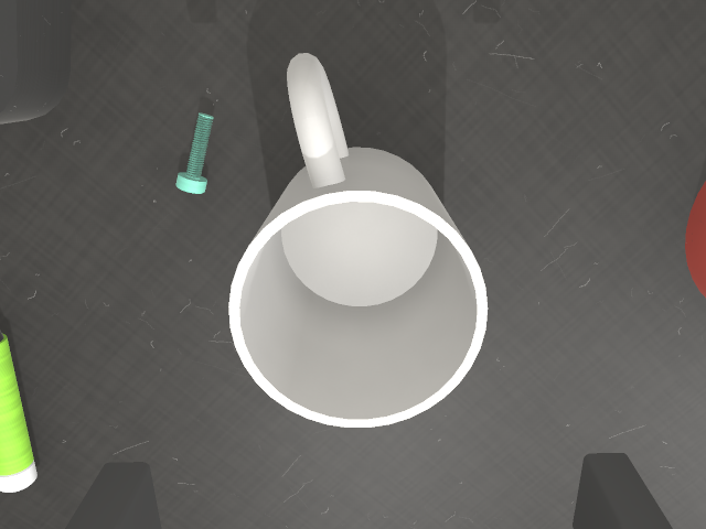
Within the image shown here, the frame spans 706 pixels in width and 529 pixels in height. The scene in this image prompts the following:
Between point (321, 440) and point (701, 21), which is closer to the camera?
point (701, 21)

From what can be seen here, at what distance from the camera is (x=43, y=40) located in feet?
0.670

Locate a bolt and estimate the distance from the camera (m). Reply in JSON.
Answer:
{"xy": [196, 158], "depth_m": 0.228}

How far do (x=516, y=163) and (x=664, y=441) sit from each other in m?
0.165

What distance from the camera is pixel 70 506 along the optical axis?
11.54 inches

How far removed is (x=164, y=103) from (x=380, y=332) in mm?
125

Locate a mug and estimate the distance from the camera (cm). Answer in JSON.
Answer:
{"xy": [354, 280], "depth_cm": 24.8}

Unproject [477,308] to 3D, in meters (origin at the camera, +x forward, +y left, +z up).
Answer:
(0.158, -0.035, -0.012)

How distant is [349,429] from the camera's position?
10.92 inches

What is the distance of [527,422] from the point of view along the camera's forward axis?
275mm

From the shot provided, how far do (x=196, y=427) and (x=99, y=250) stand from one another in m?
0.095

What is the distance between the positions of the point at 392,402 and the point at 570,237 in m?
0.122

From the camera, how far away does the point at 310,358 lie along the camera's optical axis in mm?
197

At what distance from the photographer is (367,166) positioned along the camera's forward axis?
0.608 feet

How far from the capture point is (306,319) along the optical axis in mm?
222

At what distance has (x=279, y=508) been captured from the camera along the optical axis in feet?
0.961

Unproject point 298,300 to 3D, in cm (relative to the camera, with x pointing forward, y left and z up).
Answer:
(23.0, 2.2, -1.4)
